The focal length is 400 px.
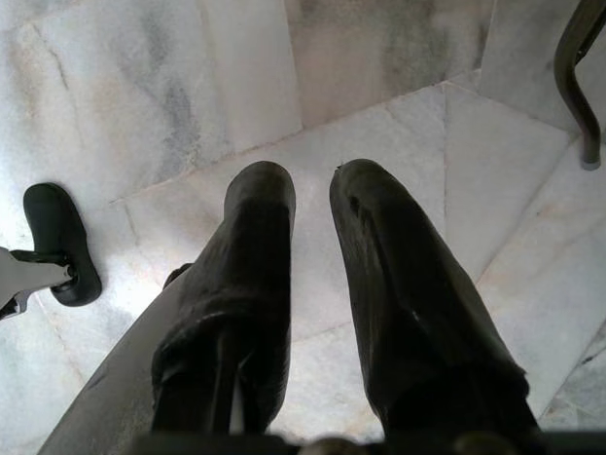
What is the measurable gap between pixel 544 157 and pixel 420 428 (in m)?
0.711

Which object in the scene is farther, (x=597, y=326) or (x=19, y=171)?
(x=597, y=326)

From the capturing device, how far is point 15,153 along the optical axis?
1.876 feet

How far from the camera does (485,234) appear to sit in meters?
0.667

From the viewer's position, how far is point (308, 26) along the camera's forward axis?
583 mm

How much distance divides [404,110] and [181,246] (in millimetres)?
414

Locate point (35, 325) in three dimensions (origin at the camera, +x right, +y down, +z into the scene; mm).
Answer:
(-424, 156, 613)

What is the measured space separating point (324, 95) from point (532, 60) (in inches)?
13.75

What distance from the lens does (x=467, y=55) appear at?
618mm

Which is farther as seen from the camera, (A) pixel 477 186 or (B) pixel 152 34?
(A) pixel 477 186

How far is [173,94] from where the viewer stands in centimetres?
57.8

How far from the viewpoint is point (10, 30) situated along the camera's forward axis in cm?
54.8

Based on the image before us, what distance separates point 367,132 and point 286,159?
13.6 cm

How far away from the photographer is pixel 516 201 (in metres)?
0.665

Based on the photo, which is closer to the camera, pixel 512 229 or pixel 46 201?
pixel 46 201

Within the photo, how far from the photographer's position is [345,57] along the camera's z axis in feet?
1.956

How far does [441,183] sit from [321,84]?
9.97 inches

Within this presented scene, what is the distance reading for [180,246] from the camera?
0.611 meters

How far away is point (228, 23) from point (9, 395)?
67.7cm

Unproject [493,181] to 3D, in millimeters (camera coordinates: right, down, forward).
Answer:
(320, -77, 655)

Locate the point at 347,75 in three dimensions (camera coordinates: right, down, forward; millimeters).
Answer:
(68, -236, 600)
